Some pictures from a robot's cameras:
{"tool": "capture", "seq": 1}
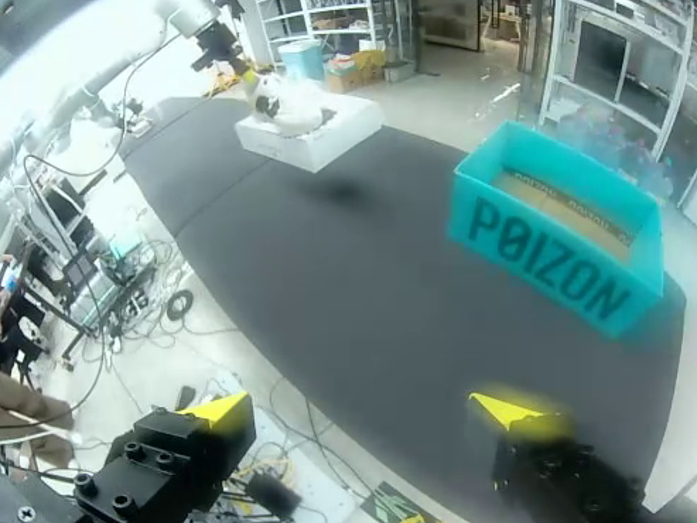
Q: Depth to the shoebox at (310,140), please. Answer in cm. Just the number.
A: 70.2
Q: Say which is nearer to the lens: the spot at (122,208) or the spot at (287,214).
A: spot at (287,214)
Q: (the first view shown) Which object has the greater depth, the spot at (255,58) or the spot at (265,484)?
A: spot at (255,58)
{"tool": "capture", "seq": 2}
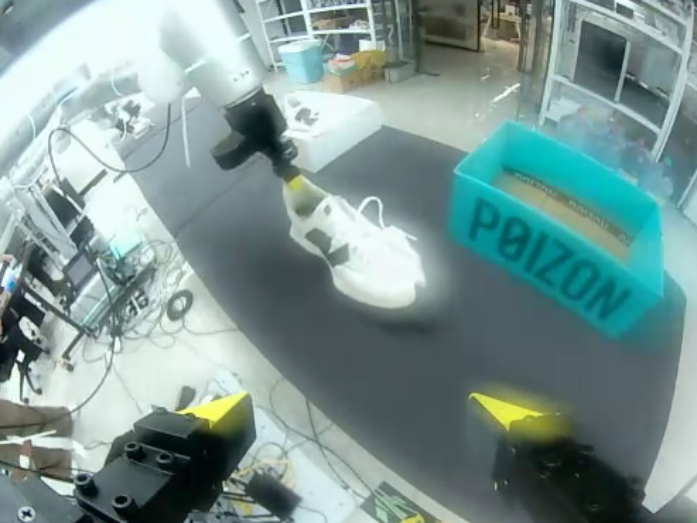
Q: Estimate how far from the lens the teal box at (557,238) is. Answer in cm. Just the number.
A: 37.1
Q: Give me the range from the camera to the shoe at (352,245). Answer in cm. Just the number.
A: 44.1
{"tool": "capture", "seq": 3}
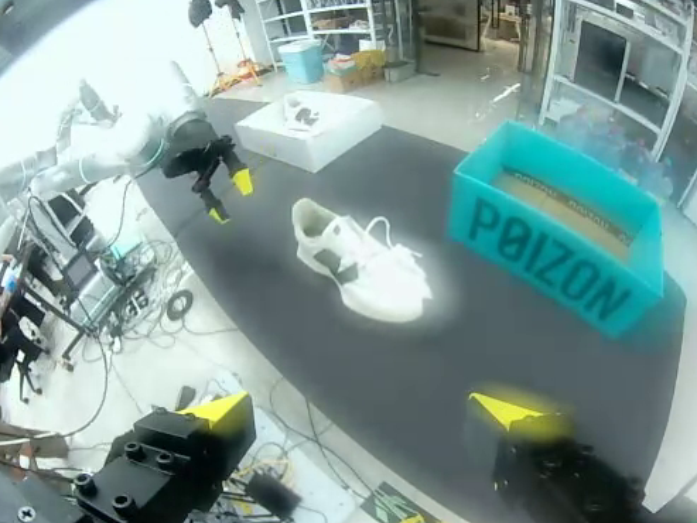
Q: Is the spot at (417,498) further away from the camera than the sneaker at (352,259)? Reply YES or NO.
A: YES
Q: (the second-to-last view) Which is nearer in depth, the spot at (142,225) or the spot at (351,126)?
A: spot at (351,126)
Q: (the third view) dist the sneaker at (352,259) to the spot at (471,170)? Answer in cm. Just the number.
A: 28.2
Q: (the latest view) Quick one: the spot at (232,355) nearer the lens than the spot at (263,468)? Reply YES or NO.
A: NO
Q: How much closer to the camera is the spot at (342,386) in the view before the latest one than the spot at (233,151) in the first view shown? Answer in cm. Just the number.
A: 52.5
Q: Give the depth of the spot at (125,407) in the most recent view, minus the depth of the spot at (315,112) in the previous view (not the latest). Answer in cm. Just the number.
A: 33.7
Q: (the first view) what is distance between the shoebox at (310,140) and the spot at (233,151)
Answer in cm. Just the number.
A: 40.6
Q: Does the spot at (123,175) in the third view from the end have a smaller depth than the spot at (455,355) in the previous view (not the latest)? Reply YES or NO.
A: NO
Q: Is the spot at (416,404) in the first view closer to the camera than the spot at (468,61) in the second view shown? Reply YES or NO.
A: YES
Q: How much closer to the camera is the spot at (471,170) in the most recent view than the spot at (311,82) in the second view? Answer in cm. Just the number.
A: 305.7
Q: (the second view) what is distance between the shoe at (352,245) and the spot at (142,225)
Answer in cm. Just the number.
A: 256.7
